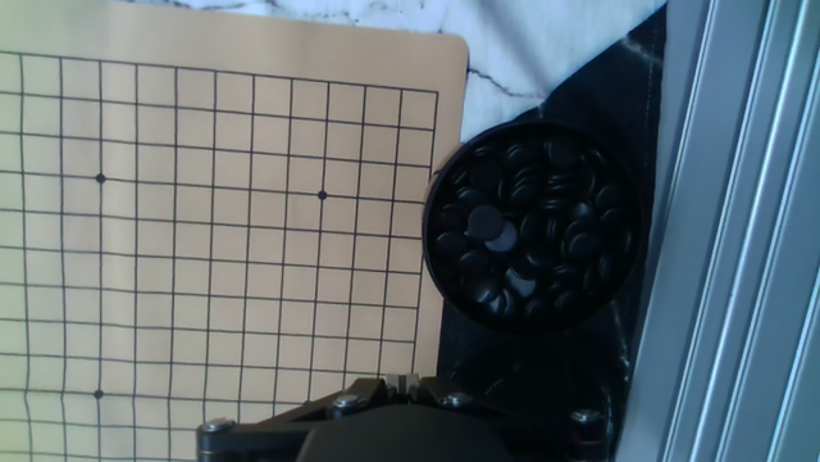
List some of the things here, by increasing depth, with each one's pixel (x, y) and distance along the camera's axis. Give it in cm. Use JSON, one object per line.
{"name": "black go stone", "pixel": [518, 155], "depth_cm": 33.0}
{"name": "black go stone", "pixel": [486, 173], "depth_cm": 33.3}
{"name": "black go stone", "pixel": [563, 152], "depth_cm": 33.4}
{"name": "black go stone", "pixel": [469, 196], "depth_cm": 33.4}
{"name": "black go stone", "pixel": [452, 217], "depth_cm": 33.5}
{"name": "black go stone", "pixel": [450, 244], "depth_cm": 33.6}
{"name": "black go stone", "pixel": [611, 195], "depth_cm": 33.6}
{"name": "black go stone", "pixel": [486, 222], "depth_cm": 33.7}
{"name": "black round bowl", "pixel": [531, 227], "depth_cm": 33.9}
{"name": "black go stone", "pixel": [531, 230], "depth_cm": 33.9}
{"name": "black go stone", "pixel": [583, 247], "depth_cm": 34.1}
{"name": "black go stone", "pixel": [475, 262], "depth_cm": 34.2}
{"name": "black go stone", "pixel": [569, 299], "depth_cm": 34.6}
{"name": "black go stone", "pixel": [537, 309], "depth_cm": 34.8}
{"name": "black go stone", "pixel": [484, 289], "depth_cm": 34.8}

